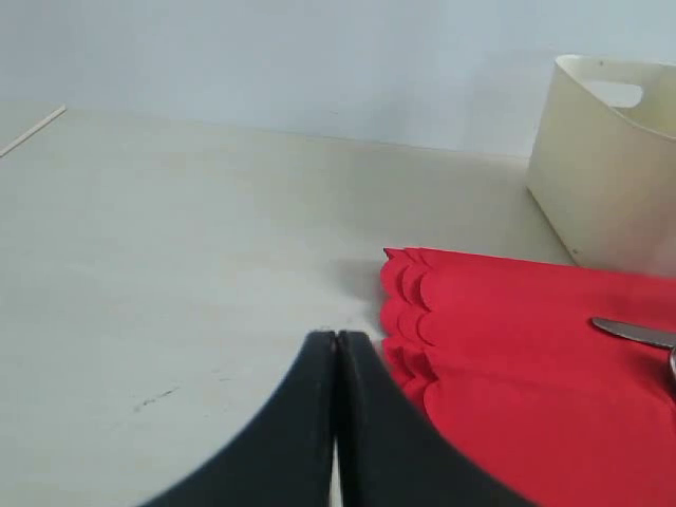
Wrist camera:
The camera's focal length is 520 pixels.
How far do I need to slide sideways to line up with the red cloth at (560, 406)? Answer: 5.4 inches to the right
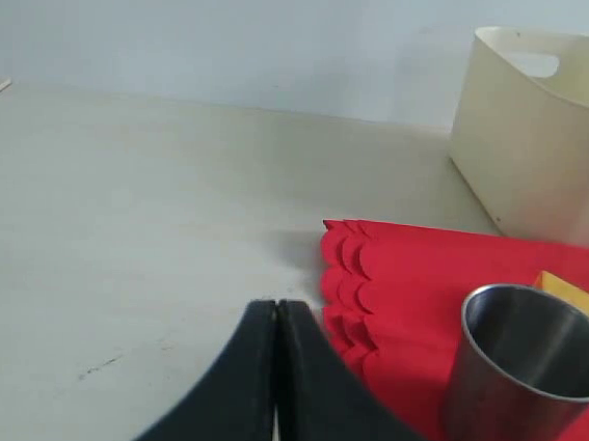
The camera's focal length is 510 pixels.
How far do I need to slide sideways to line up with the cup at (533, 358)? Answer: 5.2 inches to the right
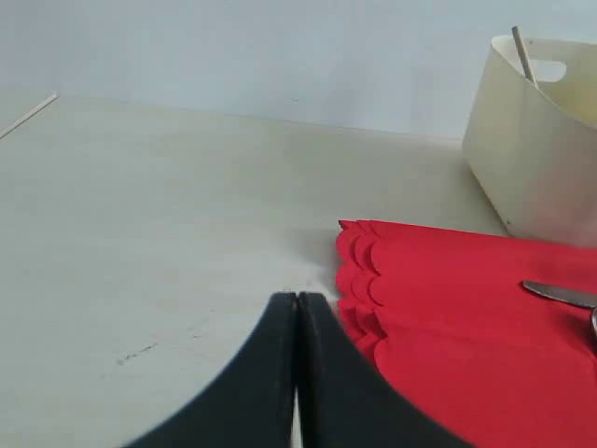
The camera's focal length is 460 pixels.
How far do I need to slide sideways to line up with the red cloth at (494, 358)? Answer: 5.4 inches to the right
